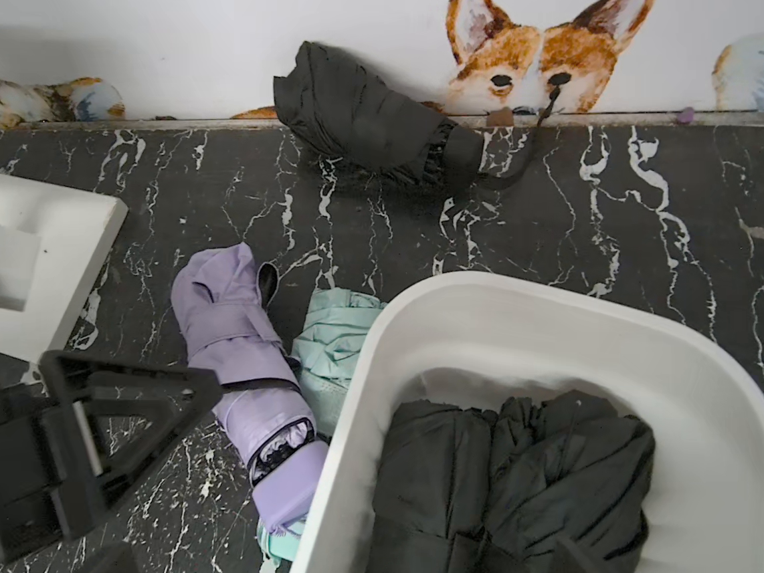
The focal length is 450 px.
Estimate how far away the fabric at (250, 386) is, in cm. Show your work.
True span ≈ 18.2 cm
Edge pixels: (199, 253), (300, 516)
Span in pixels = √((300 − 199)² + (516 − 253)²) = 282 px
Distance from the camera = focal length × true span ÷ span in pixels = 450 × 18.2 ÷ 282 = 29.0 cm
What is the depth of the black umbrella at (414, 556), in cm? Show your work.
True span ≈ 5.7 cm
Edge pixels: (370, 551), (474, 564)
Span in pixels = √((474 − 370)² + (564 − 551)²) = 105 px
Distance from the camera = focal length × true span ÷ span in pixels = 450 × 5.7 ÷ 105 = 24.4 cm
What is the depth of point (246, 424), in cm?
26.7
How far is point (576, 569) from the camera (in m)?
0.09
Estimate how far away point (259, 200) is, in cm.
40.7
